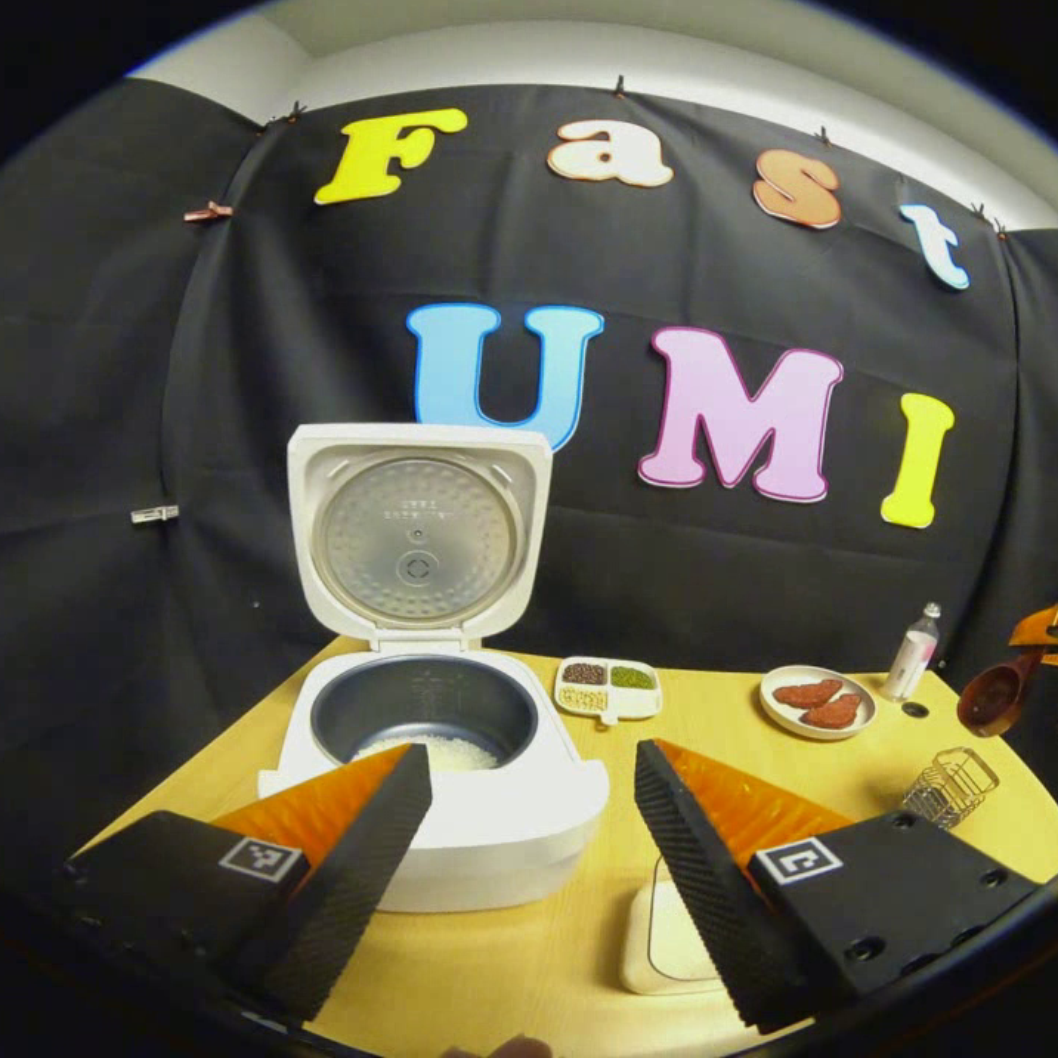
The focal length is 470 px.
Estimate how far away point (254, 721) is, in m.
0.508
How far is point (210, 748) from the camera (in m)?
0.430
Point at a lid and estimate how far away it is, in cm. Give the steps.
Location: (415, 494)
Opposite edges: (294, 532), (541, 532)
Size in pixels = 541 − 294 = 247 px
Real size ≈ 24.0 cm
Distance from the camera = focal length × real size ÷ size in pixels = 470 × 24.0 ÷ 247 = 45.7 cm
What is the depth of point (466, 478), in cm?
42.3
